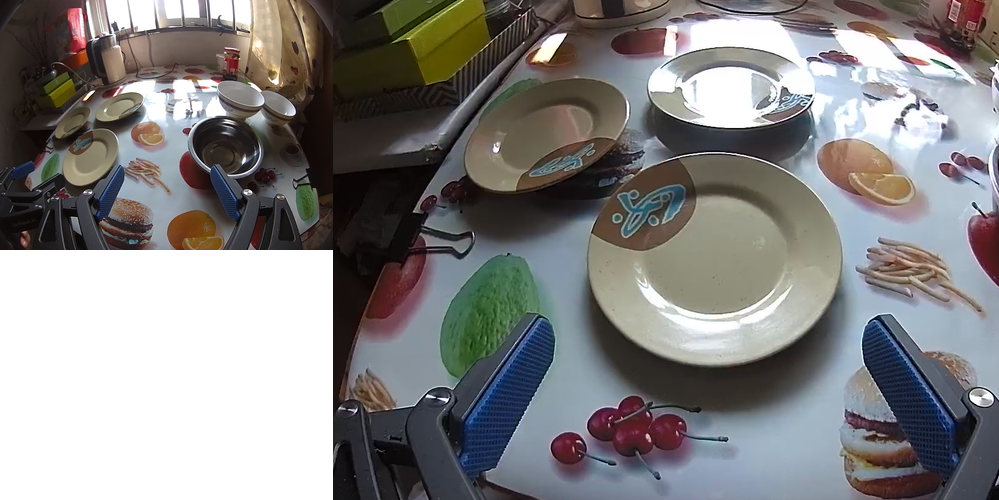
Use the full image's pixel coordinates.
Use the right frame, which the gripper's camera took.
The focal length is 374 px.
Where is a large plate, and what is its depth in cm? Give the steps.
Pixel: (714, 258)
Endpoints: (587, 260), (841, 260)
Size in pixels = 841 − 587 = 254 px
True size ≈ 14.5 cm
Depth = focal length × true size ÷ size in pixels = 374 × 14.5 ÷ 254 = 21.4 cm
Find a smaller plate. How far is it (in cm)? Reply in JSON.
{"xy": [546, 131], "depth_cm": 29.2}
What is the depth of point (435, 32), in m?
0.32
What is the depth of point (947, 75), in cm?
37.8
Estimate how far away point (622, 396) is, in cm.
16.7
